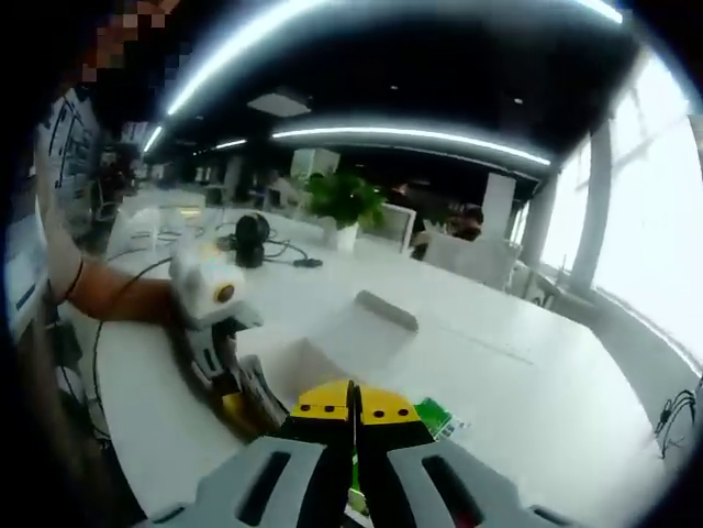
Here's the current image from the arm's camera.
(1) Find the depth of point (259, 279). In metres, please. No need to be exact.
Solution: ~0.51 m.
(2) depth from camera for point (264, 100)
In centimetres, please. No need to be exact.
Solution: ~279 cm.
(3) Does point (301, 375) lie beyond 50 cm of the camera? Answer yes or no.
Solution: No.
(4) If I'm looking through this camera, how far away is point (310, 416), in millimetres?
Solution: ~77 mm.
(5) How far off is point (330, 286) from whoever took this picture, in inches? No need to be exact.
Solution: ~23 in.
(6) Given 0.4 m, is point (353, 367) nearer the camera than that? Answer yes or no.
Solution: Yes.
